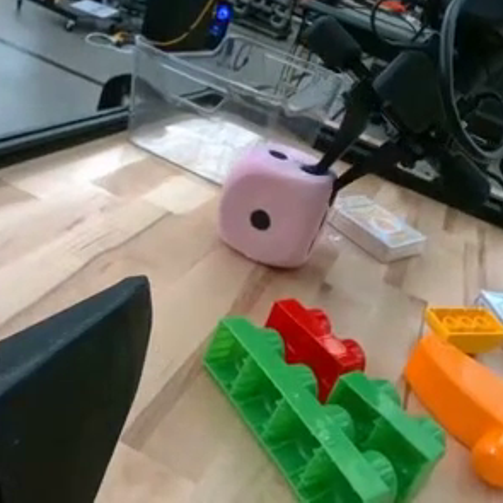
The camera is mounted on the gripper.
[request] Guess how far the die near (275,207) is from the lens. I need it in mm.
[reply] 428 mm
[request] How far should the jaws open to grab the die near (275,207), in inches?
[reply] 3.3 in
